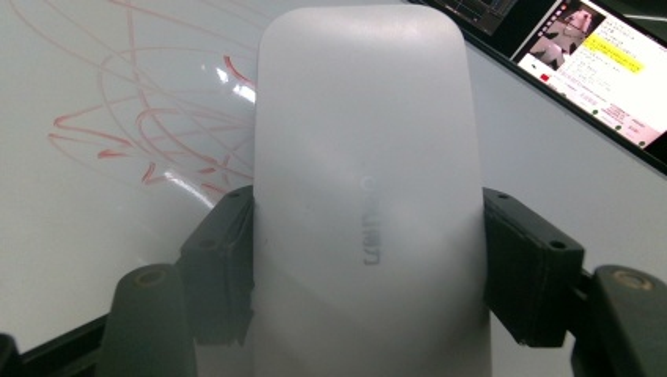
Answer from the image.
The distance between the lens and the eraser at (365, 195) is 8.5 cm.
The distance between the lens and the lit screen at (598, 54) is 131.3 cm.
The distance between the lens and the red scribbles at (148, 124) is 12.4 cm.
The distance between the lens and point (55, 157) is 12.2 cm.
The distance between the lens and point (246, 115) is 12.5 cm.
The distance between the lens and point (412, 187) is 8.6 cm.
